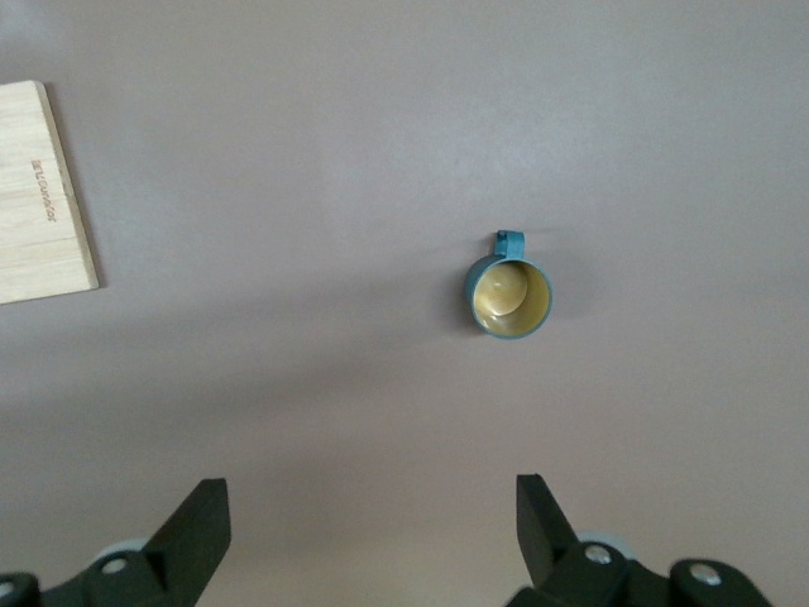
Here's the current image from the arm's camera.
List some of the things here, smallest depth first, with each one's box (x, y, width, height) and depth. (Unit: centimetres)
wooden board: [0, 81, 97, 223]; 56.8 cm
blue mug: [465, 230, 87, 109]; 58.1 cm

